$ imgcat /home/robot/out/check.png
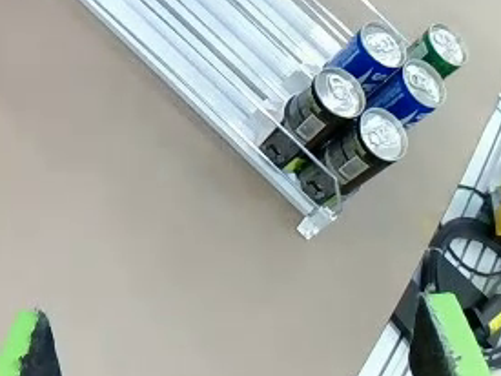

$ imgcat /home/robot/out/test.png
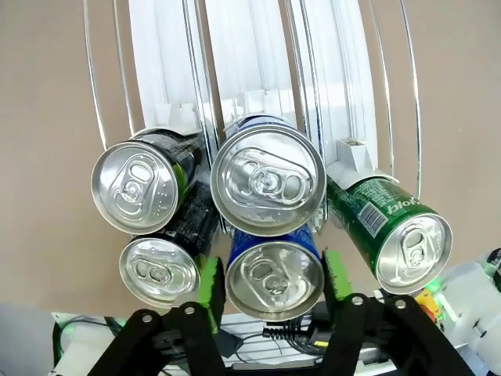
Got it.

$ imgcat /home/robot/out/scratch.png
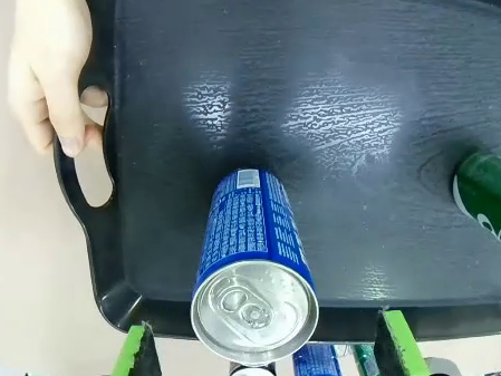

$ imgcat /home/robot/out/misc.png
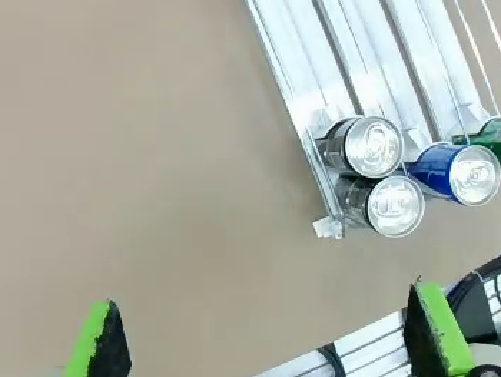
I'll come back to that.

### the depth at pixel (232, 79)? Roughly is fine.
Roughly 21 inches

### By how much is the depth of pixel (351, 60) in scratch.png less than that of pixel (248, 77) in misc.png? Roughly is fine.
8 inches

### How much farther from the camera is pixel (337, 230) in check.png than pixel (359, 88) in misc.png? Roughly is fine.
6 inches

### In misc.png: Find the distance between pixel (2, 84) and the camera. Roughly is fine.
Roughly 20 inches

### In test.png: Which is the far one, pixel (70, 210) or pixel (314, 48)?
Pixel (70, 210)

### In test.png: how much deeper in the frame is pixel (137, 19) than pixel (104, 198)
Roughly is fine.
Roughly 3 inches

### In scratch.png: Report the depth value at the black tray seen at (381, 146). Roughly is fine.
Roughly 14 inches

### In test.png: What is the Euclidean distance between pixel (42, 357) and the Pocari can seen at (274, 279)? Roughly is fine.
Roughly 112 inches

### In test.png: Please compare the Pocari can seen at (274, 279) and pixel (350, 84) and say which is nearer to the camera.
The Pocari can seen at (274, 279)

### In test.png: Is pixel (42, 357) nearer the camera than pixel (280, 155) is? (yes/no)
No

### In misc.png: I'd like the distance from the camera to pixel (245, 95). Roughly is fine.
Roughly 21 inches

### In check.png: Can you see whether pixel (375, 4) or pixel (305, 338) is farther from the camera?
Pixel (375, 4)

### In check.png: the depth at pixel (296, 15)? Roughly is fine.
Roughly 30 inches

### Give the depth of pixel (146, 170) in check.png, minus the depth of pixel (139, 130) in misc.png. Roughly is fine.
3 inches

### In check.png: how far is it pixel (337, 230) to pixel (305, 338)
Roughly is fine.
Roughly 5 inches

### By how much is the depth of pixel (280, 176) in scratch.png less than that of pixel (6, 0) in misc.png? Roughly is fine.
5 inches

